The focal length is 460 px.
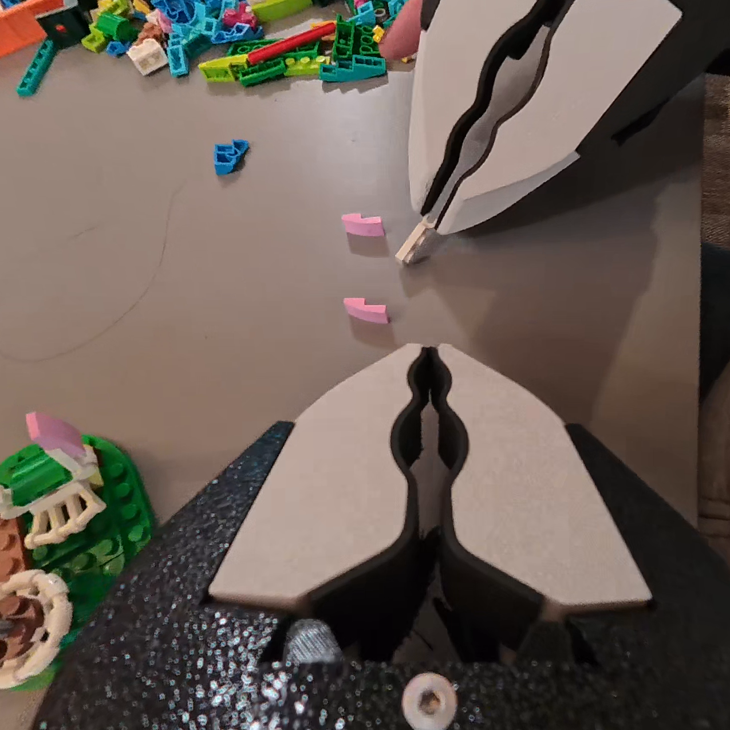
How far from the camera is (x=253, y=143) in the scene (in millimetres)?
235

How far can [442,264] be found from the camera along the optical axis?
0.184 metres

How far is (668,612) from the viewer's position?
0.182ft

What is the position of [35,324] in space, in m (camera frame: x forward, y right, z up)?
(0.212, -0.132, 0.016)

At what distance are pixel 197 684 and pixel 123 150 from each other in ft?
0.848

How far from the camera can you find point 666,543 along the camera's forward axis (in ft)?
0.211

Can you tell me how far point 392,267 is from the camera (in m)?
0.188

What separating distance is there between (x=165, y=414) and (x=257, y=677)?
143 mm

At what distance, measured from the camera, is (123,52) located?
11.23 inches

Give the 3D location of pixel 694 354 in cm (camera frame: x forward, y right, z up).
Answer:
(14.6, 11.6, 0.3)

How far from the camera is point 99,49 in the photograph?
290mm

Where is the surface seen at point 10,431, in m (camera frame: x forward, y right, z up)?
(0.192, -0.129, -0.026)

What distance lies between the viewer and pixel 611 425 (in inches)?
5.63

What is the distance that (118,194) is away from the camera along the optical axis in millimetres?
237
